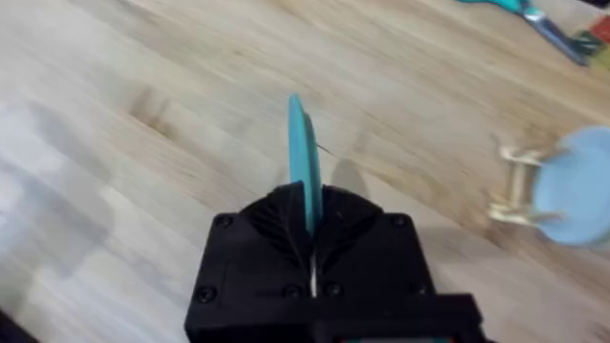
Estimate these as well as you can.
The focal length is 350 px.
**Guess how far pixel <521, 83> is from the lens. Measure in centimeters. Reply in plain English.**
That's 41.4 centimeters.

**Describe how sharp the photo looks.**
Somewhat blurry

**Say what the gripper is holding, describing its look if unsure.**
A thin blue object, seen edge-on

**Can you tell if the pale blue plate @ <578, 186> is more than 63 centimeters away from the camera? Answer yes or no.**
No.

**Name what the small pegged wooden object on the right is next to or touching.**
A pale blue round plate

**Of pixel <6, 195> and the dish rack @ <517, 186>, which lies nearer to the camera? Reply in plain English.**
The closer one is the dish rack @ <517, 186>.

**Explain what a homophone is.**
A homophone is a word that sounds the same as another word but has a different meaning.

